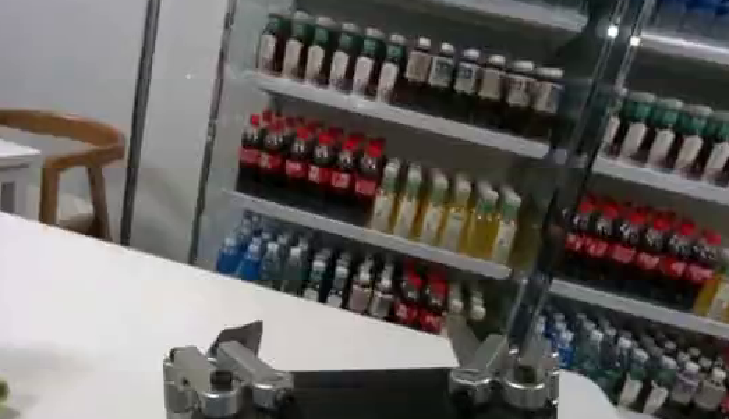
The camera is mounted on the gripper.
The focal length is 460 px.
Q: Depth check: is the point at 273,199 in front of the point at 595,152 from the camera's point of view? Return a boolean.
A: False
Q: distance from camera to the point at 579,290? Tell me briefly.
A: 1.31 m or so.
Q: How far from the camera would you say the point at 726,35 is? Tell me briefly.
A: 1.24 m, roughly.
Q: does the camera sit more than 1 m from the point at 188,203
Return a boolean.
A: True
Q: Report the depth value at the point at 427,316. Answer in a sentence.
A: I'd estimate 1.40 m.
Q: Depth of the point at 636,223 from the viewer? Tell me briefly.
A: Roughly 1.34 m from the viewpoint.
